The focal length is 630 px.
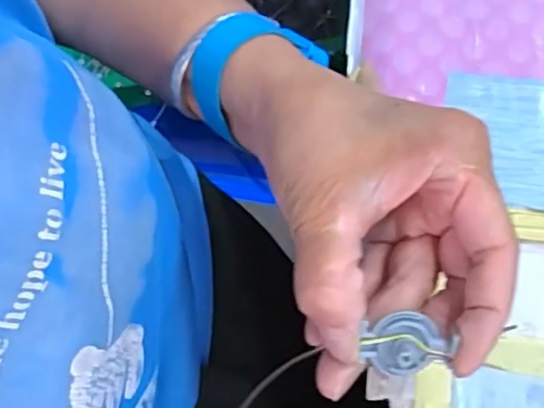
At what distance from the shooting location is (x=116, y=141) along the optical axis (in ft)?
0.909

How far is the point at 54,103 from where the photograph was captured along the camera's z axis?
0.250 meters

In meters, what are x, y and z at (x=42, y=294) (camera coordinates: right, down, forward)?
(-0.080, 0.032, 0.248)

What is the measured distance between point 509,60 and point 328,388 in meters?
0.191

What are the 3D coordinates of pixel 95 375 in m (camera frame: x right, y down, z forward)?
(-0.068, 0.068, 0.273)

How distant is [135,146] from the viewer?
28.6cm

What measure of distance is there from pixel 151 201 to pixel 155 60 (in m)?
0.072

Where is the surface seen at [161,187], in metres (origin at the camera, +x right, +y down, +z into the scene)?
(-0.048, -0.008, 0.302)

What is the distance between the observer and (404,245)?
24.7 cm

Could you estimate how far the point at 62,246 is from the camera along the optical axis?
248 mm

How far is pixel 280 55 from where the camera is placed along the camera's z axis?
10.54 inches

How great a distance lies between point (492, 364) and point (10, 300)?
0.199 meters

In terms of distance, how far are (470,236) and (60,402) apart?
0.168 metres

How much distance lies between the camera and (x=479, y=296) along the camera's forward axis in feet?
0.707

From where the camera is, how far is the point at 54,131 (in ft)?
0.818

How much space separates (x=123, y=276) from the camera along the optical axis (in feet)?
0.922

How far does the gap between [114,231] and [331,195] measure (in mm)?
98
